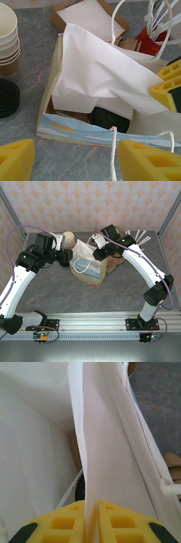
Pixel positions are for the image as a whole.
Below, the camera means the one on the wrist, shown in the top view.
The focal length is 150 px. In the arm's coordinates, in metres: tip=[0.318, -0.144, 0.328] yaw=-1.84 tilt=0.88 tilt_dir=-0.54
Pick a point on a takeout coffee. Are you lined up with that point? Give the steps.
Takeout coffee: pixel (108, 118)
Spot straight below the gripper: (39, 150)
Error right in the picture: about 0.126 m
Error up in the picture: about 0.060 m
Picture right, in the arm's axes = (cos(yaw), sin(yaw)) = (cos(-1.84), sin(-1.84)) = (-0.266, -0.964)
Picture up, in the arm's axes = (-sin(yaw), cos(yaw)) = (0.964, -0.266)
Move = error right * picture right + error up * picture up = 0.126 * (-0.266, -0.964) + 0.060 * (0.964, -0.266) = (0.024, -0.137) m
New position = tip + move = (0.318, -0.144) + (0.024, -0.137) = (0.342, -0.281) m
Distance to move = sqrt(0.024^2 + (-0.137)^2) = 0.139 m
Lined up (within 0.02 m)? 0.139 >= 0.02, so no
